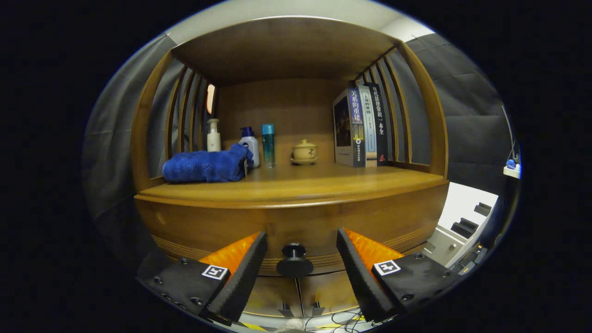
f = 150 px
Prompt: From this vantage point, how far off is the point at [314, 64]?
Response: Close to 35.9 centimetres.

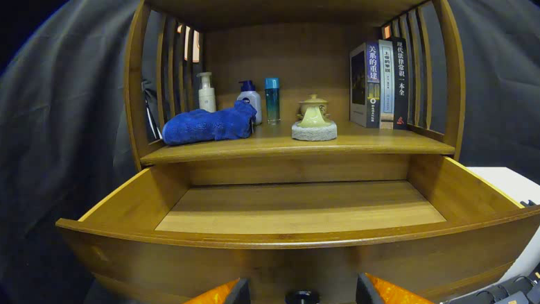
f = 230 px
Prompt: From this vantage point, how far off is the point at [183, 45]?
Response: Close to 46.9 centimetres.

